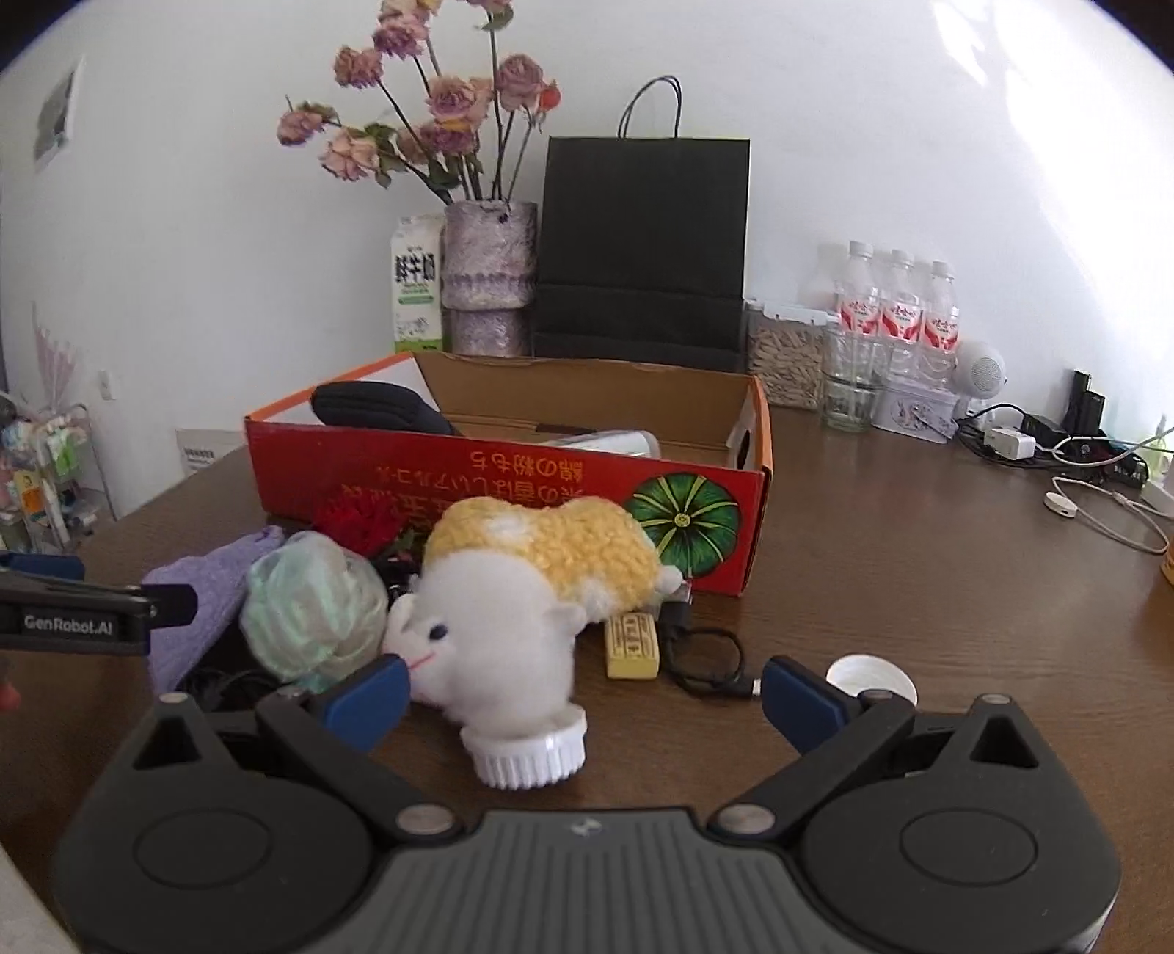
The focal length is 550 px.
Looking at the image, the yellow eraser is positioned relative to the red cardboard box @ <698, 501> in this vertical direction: down.
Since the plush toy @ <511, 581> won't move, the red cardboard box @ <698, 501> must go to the left in the image to meet it.
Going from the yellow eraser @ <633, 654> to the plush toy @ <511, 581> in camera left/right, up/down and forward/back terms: 45 millimeters left, 33 millimeters up and 34 millimeters back.
